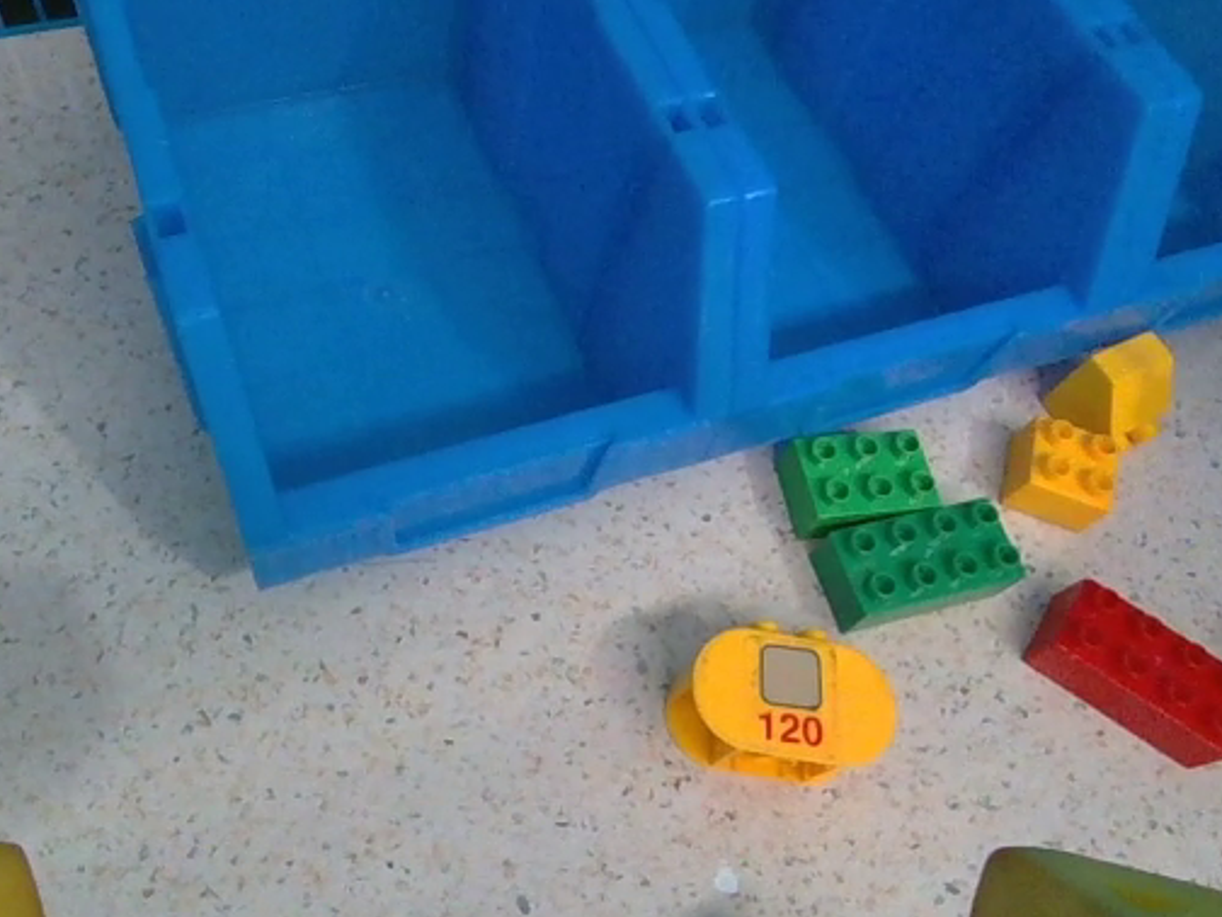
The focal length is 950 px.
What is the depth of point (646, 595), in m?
0.327
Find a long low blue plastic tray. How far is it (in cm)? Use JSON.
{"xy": [505, 243], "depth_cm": 37.9}
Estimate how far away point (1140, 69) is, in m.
0.292
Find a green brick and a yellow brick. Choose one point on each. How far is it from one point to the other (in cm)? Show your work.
Green brick: pixel (900, 566), depth ≈ 32.0 cm
Yellow brick: pixel (1060, 469), depth ≈ 34.2 cm
Gap across the image ≈ 7.7 cm
Depth gap = 34.2 - 32.0 = 2.2 cm
Distance = √(gap across the image² + depth gap²) = √(7.7² + 2.2²) = 8.0 cm
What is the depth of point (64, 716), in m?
0.291
